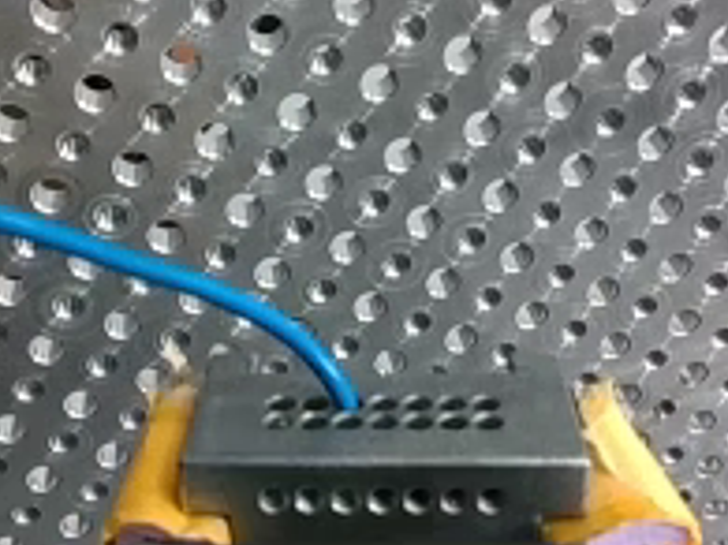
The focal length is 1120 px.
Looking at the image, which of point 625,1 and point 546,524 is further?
point 625,1

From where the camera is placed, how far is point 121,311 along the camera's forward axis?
0.28 metres

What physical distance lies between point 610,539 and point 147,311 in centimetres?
18.6

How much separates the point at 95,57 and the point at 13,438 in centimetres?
11.3

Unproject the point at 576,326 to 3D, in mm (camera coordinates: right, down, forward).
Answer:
(59, 15, 310)

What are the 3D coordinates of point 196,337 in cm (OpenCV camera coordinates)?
(-4.3, 1.7, 28.8)

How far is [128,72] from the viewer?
0.806 ft

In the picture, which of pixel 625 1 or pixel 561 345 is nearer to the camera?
pixel 625 1

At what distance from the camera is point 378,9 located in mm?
247

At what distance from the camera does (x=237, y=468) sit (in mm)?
112

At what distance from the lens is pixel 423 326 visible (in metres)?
0.30

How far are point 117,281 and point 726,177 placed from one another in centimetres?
15.5

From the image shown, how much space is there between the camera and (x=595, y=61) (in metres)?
0.26

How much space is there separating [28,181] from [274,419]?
157 millimetres

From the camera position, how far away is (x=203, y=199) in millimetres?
266

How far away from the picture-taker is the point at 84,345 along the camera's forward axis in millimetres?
285

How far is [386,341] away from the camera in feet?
0.98

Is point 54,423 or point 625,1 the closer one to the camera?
point 625,1

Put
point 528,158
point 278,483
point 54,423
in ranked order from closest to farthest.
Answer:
point 278,483
point 528,158
point 54,423

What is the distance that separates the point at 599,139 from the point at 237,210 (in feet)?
0.29

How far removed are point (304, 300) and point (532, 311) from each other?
0.06 meters

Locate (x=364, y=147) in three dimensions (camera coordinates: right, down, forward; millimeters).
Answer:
(0, -30, 266)

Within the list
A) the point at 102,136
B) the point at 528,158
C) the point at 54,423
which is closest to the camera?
the point at 102,136
